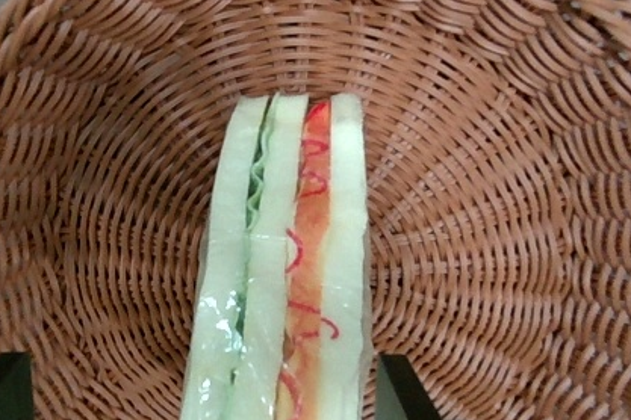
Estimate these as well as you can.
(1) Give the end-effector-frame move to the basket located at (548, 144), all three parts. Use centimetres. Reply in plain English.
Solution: 13.1 cm right, 5.3 cm up and 7.9 cm forward, relative to the hand.
